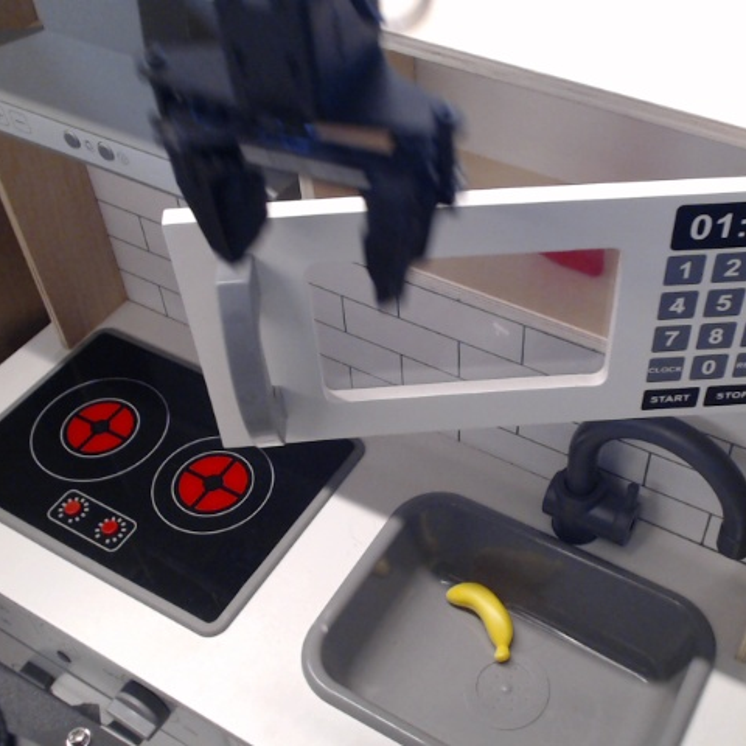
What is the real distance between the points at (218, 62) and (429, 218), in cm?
7.8
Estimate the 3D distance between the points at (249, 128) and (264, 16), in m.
0.052
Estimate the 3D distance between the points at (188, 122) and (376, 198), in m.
0.065
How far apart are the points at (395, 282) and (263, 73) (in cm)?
7.3
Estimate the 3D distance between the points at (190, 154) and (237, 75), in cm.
3.6
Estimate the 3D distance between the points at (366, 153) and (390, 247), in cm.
2.9
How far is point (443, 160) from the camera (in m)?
0.264
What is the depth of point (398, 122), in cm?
25.7
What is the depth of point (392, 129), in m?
0.256
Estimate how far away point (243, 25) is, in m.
0.245
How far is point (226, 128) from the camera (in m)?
0.287
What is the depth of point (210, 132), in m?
0.286
